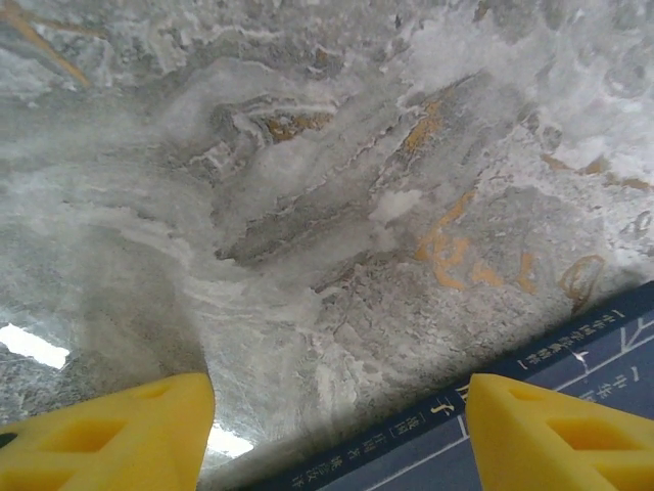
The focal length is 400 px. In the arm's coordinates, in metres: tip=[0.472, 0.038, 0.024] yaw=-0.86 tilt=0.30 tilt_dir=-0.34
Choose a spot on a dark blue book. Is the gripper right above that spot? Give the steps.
Dark blue book: pixel (598, 358)
Going straight down, the gripper lands at: (330, 380)
Error right in the image ~ 0.075 m
Error up in the image ~ -0.001 m
Image right, in the arm's axes = (cos(yaw), sin(yaw)) = (cos(-0.86), sin(-0.86)) = (0.652, -0.758)
Image up, in the arm's axes = (-sin(yaw), cos(yaw)) = (0.758, 0.652)
Move = error right * image right + error up * image up = 0.075 * (0.652, -0.758) + (-0.001) * (0.758, 0.652) = (0.048, -0.058) m
New position = tip + move = (0.472, 0.038) + (0.048, -0.058) = (0.520, -0.020) m
Length of the move = sqrt(0.048**2 + (-0.058)**2) = 0.075 m
Lined up (within 0.02 m)? 0.075 >= 0.02, so no
